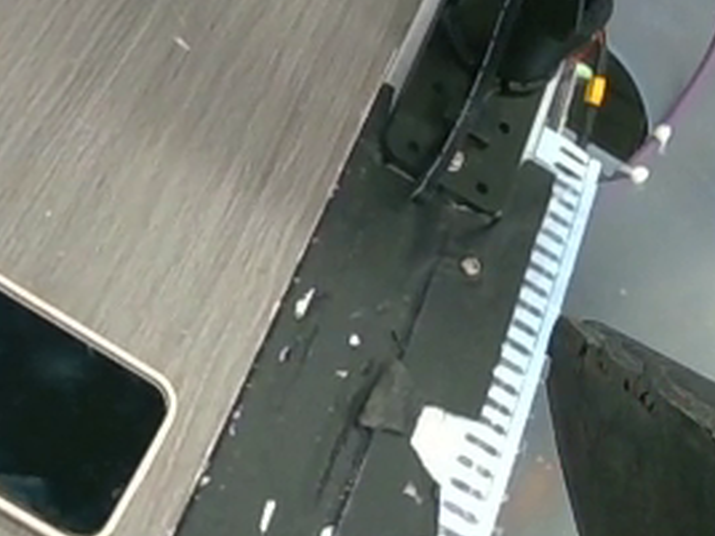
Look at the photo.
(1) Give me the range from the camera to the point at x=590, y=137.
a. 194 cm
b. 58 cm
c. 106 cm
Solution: b
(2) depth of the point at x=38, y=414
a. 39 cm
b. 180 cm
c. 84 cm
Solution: a
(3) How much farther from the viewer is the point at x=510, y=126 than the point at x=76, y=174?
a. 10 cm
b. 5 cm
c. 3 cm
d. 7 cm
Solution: a
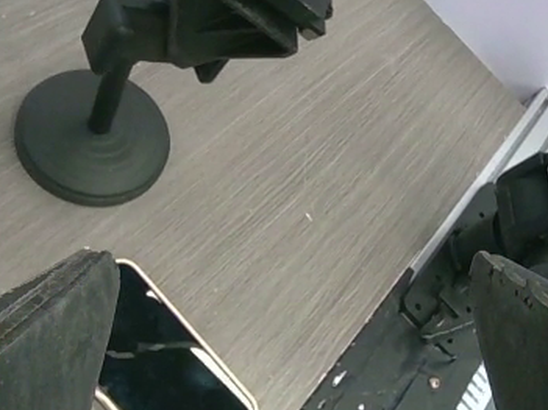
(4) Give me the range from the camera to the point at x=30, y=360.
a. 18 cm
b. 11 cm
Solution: b
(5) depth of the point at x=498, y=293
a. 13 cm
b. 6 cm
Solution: a
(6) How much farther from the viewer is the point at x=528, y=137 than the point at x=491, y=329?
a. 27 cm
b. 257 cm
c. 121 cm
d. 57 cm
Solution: d
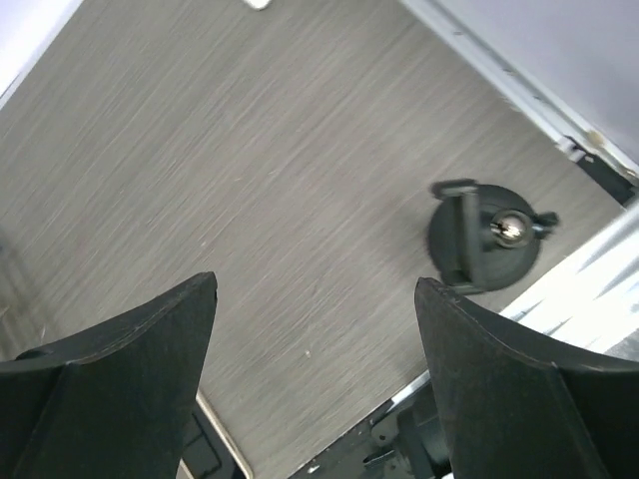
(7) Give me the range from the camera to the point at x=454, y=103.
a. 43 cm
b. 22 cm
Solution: a
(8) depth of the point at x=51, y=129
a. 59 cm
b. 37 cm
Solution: a
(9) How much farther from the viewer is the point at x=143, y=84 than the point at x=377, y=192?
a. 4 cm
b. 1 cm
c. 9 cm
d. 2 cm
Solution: c
